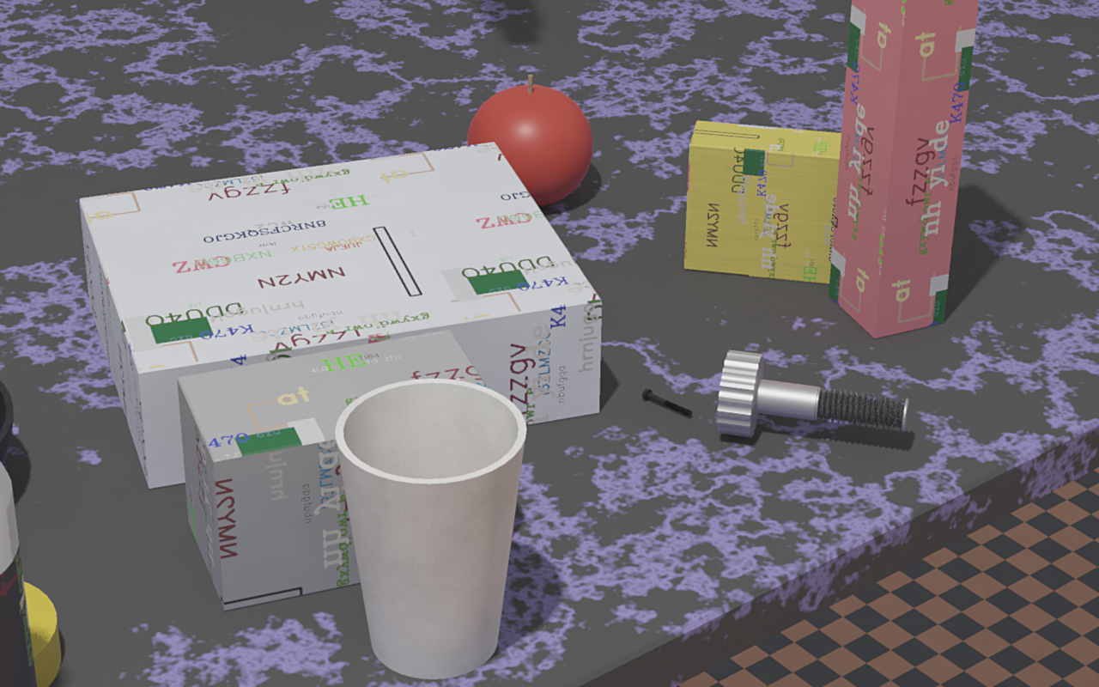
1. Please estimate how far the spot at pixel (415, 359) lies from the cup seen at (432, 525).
129 mm
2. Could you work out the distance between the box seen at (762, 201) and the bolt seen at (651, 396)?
139 mm
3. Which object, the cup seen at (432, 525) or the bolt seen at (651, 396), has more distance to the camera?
the bolt
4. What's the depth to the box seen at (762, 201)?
1230 mm
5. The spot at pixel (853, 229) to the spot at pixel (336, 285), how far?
260 mm
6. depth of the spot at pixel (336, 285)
1119 mm
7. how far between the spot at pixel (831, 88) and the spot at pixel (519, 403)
410 mm
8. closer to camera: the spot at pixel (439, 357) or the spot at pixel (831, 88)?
the spot at pixel (439, 357)
